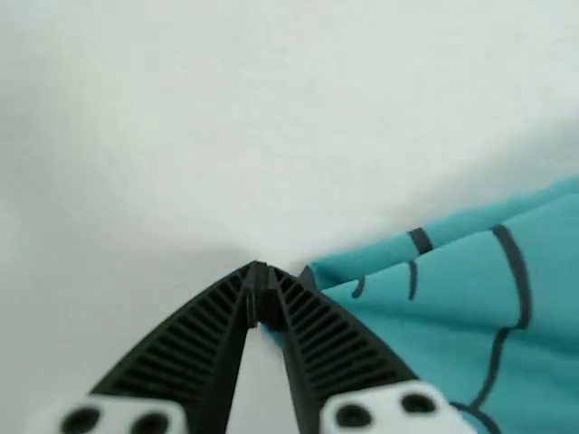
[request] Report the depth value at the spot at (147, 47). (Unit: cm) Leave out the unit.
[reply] 14.6
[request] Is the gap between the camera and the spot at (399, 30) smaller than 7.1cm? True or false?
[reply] False
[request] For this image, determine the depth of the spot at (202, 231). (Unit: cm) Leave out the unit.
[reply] 14.9
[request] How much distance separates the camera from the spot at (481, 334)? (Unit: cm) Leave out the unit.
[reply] 13.8
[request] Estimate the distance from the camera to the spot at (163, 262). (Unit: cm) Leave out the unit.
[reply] 15.3
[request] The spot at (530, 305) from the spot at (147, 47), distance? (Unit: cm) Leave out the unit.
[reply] 15.6
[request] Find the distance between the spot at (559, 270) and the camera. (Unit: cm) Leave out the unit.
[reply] 12.9
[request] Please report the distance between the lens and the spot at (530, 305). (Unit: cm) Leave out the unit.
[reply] 13.1
